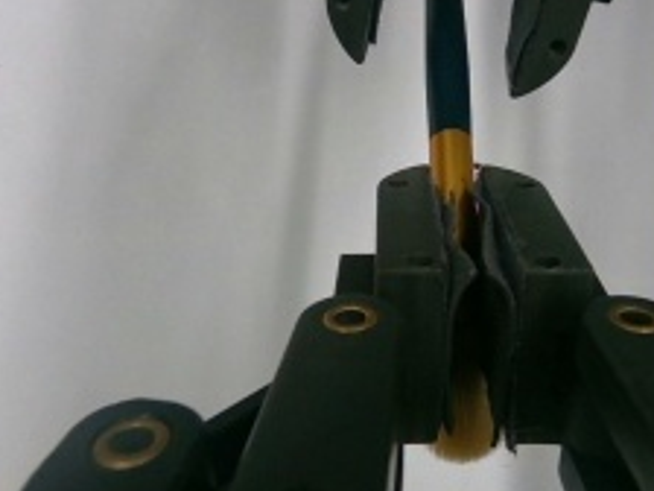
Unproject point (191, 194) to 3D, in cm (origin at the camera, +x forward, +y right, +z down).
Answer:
(20.3, -4.1, -1.6)

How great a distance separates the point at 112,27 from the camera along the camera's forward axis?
210mm

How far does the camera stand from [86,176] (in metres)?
0.203

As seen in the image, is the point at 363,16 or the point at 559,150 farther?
the point at 559,150

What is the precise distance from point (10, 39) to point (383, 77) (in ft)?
0.382

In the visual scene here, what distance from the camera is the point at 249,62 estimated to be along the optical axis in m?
0.208

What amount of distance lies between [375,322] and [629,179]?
164 millimetres

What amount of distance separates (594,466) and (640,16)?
0.627ft

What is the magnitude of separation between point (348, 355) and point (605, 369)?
27mm

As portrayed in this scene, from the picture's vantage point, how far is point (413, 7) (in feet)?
0.691

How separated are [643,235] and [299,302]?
0.116 metres

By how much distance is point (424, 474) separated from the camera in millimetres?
191

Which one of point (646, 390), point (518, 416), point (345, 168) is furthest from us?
point (345, 168)

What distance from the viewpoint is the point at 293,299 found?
199 millimetres

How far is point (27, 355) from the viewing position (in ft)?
0.646

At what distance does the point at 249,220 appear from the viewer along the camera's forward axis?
20.2 cm

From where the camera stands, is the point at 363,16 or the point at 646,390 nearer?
the point at 646,390

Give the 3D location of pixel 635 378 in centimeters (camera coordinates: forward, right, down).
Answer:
(5.9, 3.1, 1.3)

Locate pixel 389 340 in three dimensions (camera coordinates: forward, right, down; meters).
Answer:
(0.071, 0.007, 0.011)

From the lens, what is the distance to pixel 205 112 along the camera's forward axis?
20.6 centimetres

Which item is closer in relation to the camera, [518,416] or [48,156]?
[518,416]

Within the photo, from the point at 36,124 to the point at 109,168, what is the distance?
2.6 centimetres

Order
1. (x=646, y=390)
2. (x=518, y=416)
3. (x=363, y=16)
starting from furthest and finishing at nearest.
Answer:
(x=363, y=16)
(x=518, y=416)
(x=646, y=390)
